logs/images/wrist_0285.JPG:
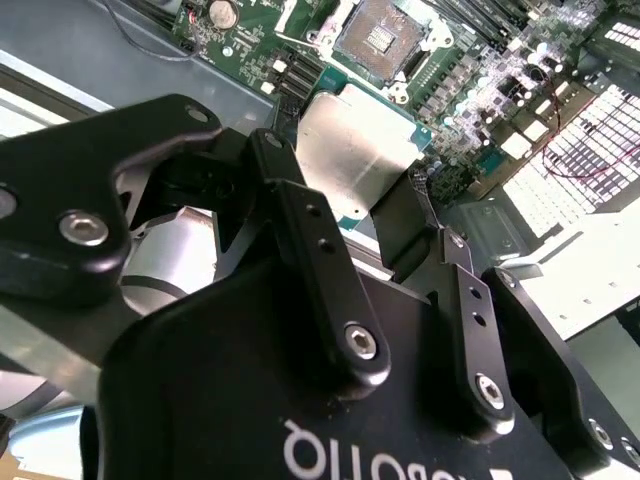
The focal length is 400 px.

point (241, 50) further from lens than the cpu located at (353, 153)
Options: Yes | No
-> Yes
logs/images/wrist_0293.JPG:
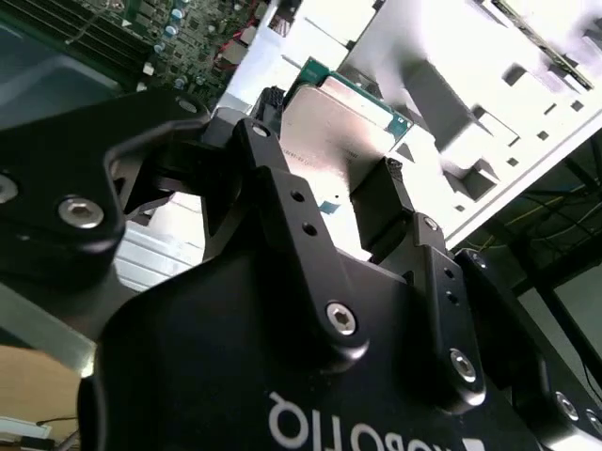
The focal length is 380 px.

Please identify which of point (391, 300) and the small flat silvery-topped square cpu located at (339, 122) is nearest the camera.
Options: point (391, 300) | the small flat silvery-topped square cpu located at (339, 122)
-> point (391, 300)
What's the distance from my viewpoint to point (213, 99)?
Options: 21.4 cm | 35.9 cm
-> 35.9 cm
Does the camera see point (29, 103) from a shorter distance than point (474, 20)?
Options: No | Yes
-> Yes
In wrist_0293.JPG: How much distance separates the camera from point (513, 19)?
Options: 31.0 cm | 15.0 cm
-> 31.0 cm
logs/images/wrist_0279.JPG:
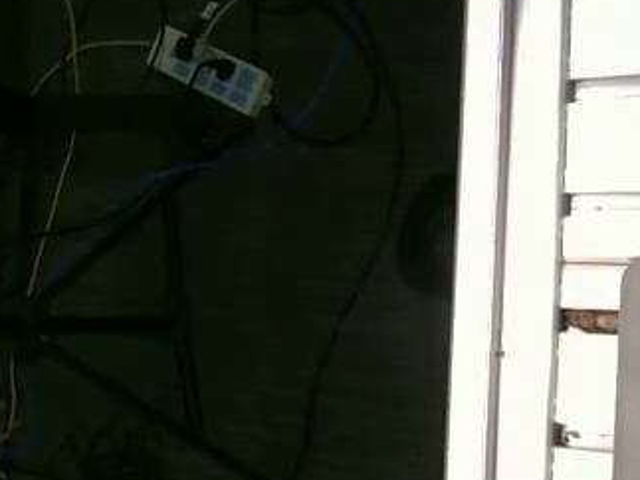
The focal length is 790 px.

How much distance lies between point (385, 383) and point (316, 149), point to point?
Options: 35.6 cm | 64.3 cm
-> 35.6 cm
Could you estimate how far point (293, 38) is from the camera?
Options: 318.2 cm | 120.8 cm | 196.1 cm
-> 120.8 cm
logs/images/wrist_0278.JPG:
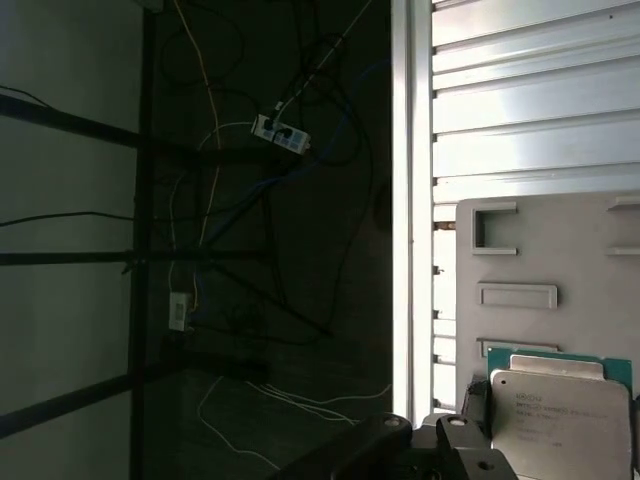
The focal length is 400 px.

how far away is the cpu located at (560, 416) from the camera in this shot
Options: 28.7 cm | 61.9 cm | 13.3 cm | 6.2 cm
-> 13.3 cm
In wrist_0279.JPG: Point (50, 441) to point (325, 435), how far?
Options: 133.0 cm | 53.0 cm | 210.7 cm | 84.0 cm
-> 53.0 cm
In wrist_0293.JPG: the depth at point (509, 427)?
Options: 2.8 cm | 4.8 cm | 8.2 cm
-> 8.2 cm
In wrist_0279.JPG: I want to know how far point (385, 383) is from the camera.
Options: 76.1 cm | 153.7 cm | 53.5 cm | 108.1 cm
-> 108.1 cm
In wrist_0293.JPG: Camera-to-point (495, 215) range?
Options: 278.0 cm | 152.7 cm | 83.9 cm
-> 152.7 cm
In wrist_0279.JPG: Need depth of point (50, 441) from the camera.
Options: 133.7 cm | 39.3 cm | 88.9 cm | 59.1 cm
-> 133.7 cm
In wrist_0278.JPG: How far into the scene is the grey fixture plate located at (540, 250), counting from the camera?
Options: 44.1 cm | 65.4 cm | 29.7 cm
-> 29.7 cm
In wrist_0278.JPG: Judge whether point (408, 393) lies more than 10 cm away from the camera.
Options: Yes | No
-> Yes
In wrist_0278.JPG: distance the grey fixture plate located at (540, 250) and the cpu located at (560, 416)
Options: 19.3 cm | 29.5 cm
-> 19.3 cm
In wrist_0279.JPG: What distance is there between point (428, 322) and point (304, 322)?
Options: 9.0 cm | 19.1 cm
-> 19.1 cm
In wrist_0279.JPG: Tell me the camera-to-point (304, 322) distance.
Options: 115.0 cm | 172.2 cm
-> 115.0 cm
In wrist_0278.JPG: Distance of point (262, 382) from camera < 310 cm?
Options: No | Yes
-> Yes
